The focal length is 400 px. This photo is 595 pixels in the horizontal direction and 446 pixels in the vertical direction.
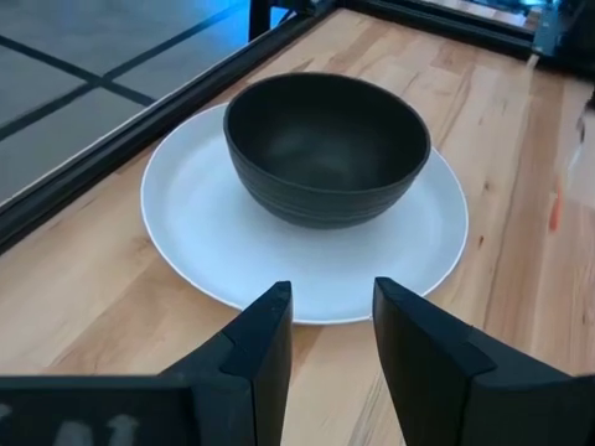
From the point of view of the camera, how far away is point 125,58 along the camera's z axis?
6.648 feet

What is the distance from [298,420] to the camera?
0.22 metres

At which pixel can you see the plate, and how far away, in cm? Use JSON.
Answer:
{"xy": [203, 236], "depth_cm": 30.0}

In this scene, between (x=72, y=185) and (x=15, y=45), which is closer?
(x=72, y=185)

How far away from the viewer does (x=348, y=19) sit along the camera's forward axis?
618 millimetres

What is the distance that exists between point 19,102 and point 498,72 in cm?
190.4

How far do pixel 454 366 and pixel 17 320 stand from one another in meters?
0.27

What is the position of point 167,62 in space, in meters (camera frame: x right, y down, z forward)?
(-0.663, -0.822, 2.050)

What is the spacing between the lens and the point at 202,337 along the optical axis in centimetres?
25.1

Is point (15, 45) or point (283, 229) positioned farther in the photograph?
point (15, 45)

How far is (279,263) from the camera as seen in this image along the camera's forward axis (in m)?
0.29

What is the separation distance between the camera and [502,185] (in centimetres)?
38.4

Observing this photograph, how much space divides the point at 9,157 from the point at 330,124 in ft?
5.21

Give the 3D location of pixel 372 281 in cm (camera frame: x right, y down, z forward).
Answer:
(5.4, 4.2, 28.8)

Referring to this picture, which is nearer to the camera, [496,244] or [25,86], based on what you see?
[496,244]

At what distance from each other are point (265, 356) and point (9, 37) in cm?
267.9

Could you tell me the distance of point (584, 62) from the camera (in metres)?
0.55

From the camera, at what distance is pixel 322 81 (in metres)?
0.33
